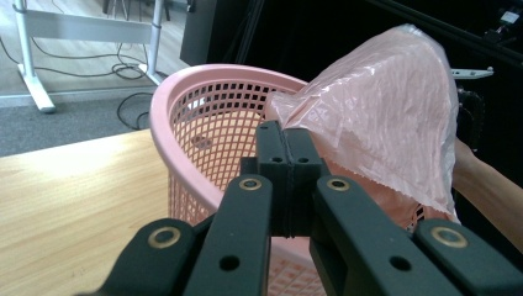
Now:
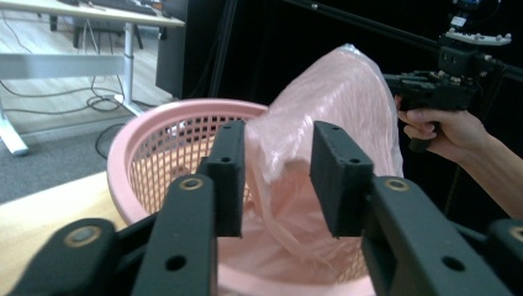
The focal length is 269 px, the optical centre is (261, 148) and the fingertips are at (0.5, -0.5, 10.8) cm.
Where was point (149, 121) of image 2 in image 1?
[186, 79]
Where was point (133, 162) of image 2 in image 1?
[170, 118]
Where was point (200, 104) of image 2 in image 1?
[235, 70]
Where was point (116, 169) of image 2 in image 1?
[160, 121]
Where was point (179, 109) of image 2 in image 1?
[214, 71]
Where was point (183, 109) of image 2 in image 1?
[218, 73]
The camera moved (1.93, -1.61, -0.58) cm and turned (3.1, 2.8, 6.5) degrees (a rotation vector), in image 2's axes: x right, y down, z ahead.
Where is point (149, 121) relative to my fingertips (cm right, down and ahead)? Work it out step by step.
Same point in image 1: (186, 79)
Lens distortion: small
Without the rotation = (186, 79) rotated by (-3.1, -2.8, -6.5) degrees = (166, 103)
Disparity in y = 103 - 121 = -18 px
Pixels from centre = 103 - 148 = -45 px
Depth = (focal length * move down - pixels from centre * move ahead) / disparity = (269 * (-1.61) - (-45) * (-0.58)) / (-18) = (-433.09 - 26.1) / (-18) = -459.19 / (-18) = 25.5 cm
Right of the camera = (x - centre x) * depth / focal length = (149 - 261) * 25.5 / 269 = -10.6 cm
Down from the camera = (y - centre y) * depth / focal length = (121 - 148) * 25.5 / 269 = -2.6 cm
Offset = (right, down, depth) - fingertips = (-10.6, -2.6, 25.5) - (0.5, -0.5, 10.8) = (-11.1, -2.1, 14.7) cm
Between the fingers? no
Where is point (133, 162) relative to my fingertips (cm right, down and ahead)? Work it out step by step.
Same point in image 1: (170, 118)
Lens distortion: small
Without the rotation = (170, 118) rotated by (-3.1, -2.8, -6.5) degrees = (153, 144)
Disparity in x = 153 - 133 = 20 px
Pixels from centre = 153 - 261 = -108 px
Depth = (focal length * move right - pixels from centre * move ahead) / disparity = (269 * 1.93 - (-108) * (-0.58)) / 20 = (519.17 - 62.64) / 20 = 456.53 / 20 = 22.8 cm
Right of the camera = (x - centre x) * depth / focal length = (133 - 261) * 22.8 / 269 = -10.8 cm
Down from the camera = (y - centre y) * depth / focal length = (162 - 148) * 22.8 / 269 = 1.2 cm
Offset = (right, down, depth) - fingertips = (-10.8, 1.2, 22.8) - (0.5, -0.5, 10.8) = (-11.3, 1.7, 12.0) cm
Between the fingers? no
